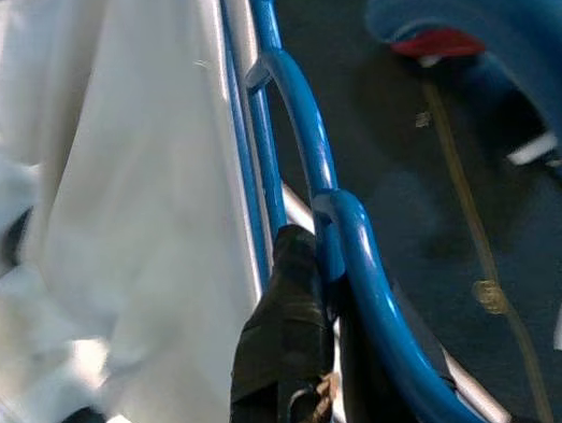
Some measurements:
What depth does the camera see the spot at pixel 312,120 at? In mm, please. 101 mm
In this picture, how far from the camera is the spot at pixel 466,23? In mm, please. 75 mm
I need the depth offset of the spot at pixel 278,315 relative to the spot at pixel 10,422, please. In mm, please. -559 mm
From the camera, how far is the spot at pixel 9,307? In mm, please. 677 mm
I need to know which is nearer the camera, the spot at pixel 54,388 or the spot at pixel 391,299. the spot at pixel 391,299
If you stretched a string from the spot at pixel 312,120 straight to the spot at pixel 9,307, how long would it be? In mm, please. 739 mm
